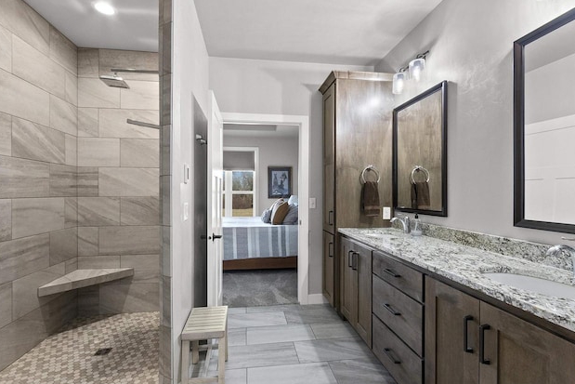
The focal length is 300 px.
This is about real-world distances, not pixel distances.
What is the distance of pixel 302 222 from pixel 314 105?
130 centimetres

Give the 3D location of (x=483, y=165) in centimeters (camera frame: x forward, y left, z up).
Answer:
(187, -121, 17)

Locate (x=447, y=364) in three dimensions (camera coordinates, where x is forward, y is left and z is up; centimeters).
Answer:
(135, -71, -77)

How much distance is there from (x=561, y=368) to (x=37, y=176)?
2.97m

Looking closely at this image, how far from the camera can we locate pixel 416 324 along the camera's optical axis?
5.12 feet

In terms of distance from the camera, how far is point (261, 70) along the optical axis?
3.25m

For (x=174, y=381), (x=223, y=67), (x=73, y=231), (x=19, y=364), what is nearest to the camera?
(x=174, y=381)

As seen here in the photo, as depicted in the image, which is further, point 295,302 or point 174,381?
point 295,302

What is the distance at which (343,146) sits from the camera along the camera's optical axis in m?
2.84

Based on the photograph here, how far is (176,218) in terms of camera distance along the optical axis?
1616 mm

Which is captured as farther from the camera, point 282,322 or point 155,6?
point 282,322

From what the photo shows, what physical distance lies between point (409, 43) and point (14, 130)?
3.13 metres

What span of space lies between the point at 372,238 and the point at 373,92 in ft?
4.81

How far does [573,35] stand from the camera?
1359 mm

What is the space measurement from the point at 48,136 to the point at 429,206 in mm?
2991

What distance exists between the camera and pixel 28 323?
2.10 meters

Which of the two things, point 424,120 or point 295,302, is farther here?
point 295,302

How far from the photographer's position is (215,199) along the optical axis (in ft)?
8.19

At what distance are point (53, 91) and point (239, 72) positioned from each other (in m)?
1.67

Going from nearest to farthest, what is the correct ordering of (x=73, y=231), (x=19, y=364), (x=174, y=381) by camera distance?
(x=174, y=381)
(x=19, y=364)
(x=73, y=231)

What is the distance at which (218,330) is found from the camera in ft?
5.77

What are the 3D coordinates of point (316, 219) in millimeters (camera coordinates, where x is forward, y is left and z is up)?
(3319, -317, -308)

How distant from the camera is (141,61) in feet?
8.64
